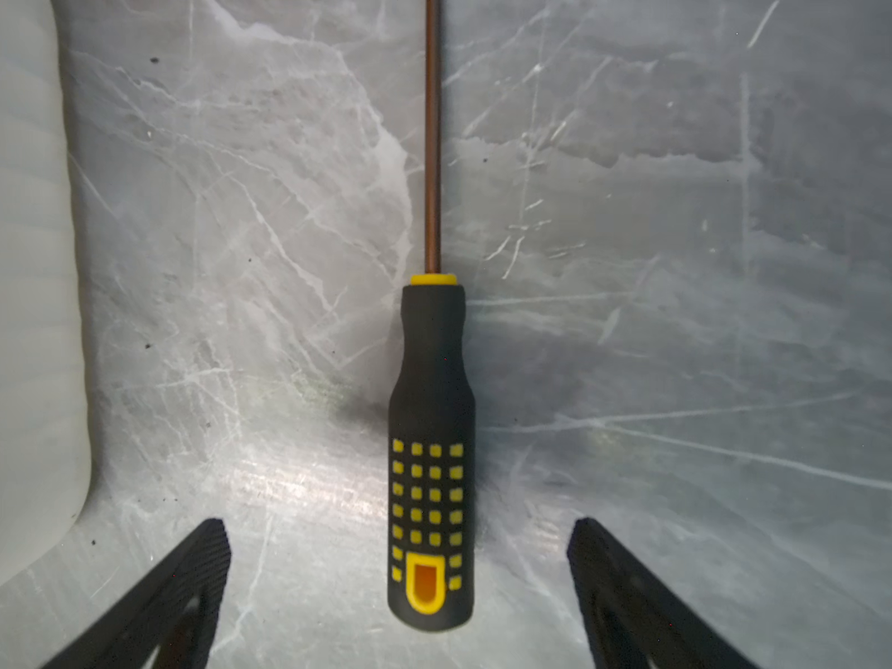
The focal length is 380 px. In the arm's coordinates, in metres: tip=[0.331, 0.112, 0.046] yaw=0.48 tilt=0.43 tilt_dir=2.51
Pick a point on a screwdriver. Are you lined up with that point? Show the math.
Screwdriver: pixel (430, 407)
Going straight down, the gripper lands at: (410, 516)
Error right in the image ≈ 0.006 m
Error up in the image ≈ 0.029 m
Image right, in the arm's axes = (cos(yaw), sin(yaw)) = (cos(0.48), sin(0.48)) = (0.887, 0.462)
Image up, in the arm's axes = (-sin(yaw), cos(yaw)) = (-0.462, 0.887)
Move = error right × image right + error up × image up = 0.006 × (0.887, 0.462) + 0.029 × (-0.462, 0.887) = (-0.008, 0.028) m
Target = tip + move = (0.331, 0.112) + (-0.008, 0.028) = (0.323, 0.140) m
Distance to move = √((-0.008)² + 0.028²) = 0.029 m
Lined up (within 0.02 m)? 0.029 ≥ 0.02, so no
